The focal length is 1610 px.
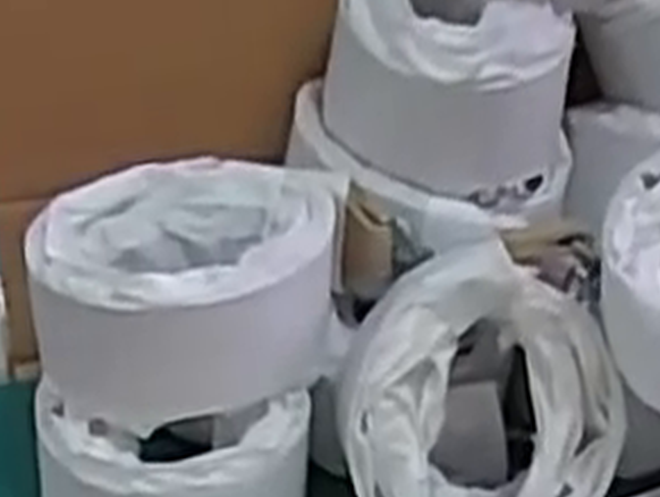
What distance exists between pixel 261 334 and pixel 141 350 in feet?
0.12

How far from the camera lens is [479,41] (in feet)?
1.70

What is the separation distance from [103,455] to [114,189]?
3.64 inches

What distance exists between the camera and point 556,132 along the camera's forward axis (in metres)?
0.55

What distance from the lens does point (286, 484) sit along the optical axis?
508 millimetres

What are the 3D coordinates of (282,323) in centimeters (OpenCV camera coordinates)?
(-1.4, 2.3, 49.3)

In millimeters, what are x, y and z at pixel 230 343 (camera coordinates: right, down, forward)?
(-30, 29, 486)

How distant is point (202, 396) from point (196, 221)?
2.86 inches

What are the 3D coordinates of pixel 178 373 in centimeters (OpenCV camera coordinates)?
(-4.5, 3.7, 48.5)

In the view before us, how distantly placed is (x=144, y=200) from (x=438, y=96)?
0.10 m

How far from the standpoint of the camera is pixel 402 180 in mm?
545

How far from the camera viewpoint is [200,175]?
0.54 m

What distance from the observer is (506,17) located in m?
0.52

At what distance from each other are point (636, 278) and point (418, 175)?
0.338ft

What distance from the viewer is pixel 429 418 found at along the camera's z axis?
0.50 meters

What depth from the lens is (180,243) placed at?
53.2cm

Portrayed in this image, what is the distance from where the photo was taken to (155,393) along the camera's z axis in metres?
0.49
